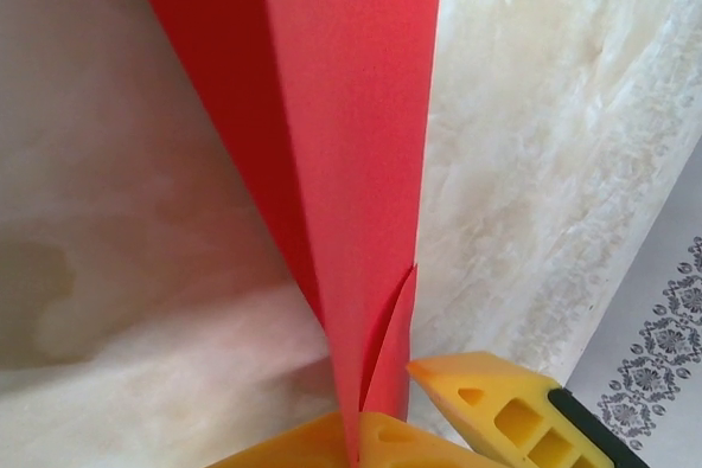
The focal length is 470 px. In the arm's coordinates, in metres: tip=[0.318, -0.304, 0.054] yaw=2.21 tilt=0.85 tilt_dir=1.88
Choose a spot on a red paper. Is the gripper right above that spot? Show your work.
Red paper: at (308, 68)
Spot straight below the gripper: (242, 333)
Offset right in the image ≈ 0.014 m
Offset up in the image ≈ 0.062 m
Image right, in the arm's axes = (cos(yaw), sin(yaw)) = (cos(2.21), sin(2.21)) = (-0.597, 0.803)
Image up, in the arm's axes = (-sin(yaw), cos(yaw)) = (-0.803, -0.597)
Move = offset right × image right + offset up × image up = 0.014 × (-0.597, 0.803) + 0.062 × (-0.803, -0.597) = (-0.058, -0.026) m
Target = tip + move = (0.318, -0.304) + (-0.058, -0.026) = (0.260, -0.330) m
Distance to move = √((-0.058)² + (-0.026)²) = 0.064 m
Lined up (within 0.02 m)? 0.064 ≥ 0.02, so no
